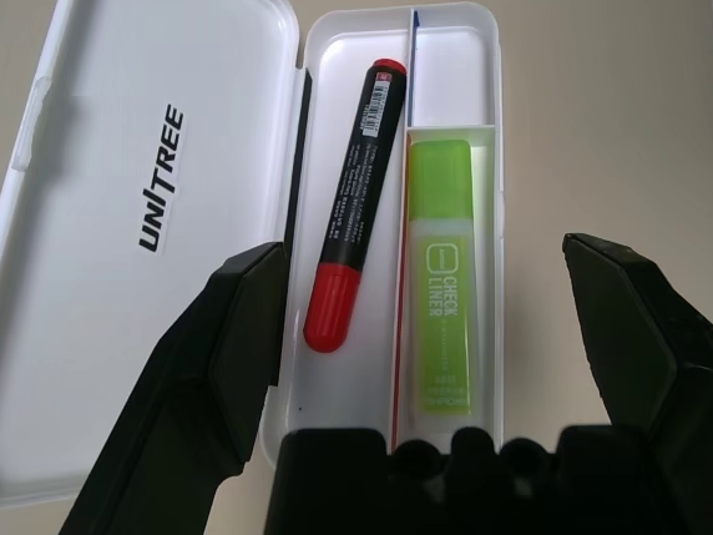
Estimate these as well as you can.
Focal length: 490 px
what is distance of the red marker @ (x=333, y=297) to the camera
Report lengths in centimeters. In this image, the depth of the red marker @ (x=333, y=297) is roughly 18.7 centimeters.
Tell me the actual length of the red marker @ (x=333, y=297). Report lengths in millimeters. The real-world length of the red marker @ (x=333, y=297) comes to approximately 125 millimeters.
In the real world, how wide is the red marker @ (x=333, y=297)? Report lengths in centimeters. From the image, the width of the red marker @ (x=333, y=297) is estimated at 1.7 centimeters.
